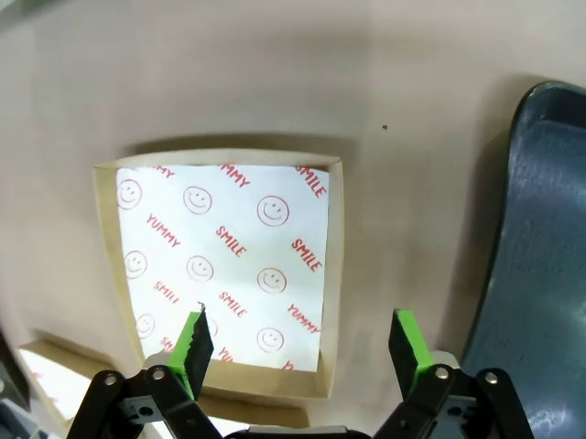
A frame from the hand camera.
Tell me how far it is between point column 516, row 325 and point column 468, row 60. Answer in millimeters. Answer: Around 164mm.
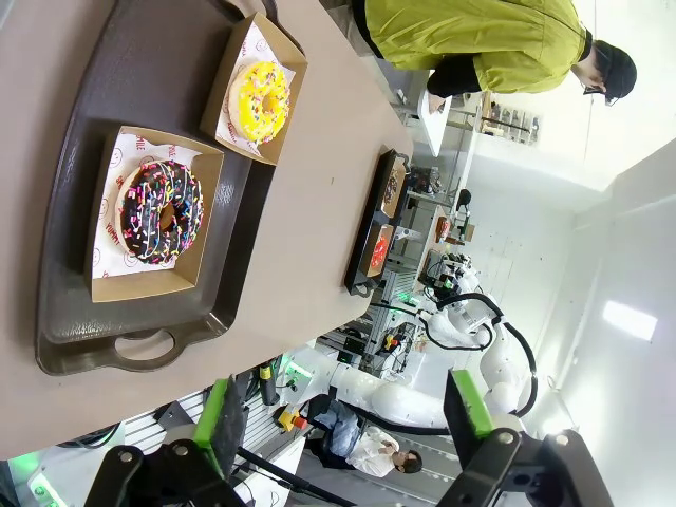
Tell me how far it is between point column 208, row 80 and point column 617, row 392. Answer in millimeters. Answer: Around 3133mm.
